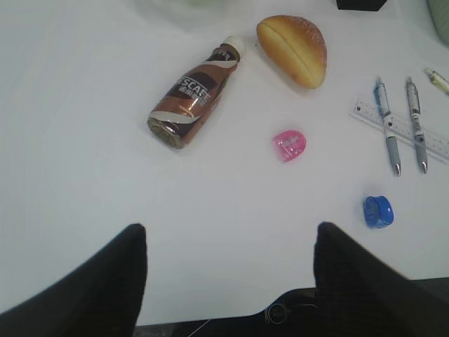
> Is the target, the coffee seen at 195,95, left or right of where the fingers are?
Left.
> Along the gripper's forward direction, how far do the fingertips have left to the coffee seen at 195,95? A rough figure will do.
12 inches.
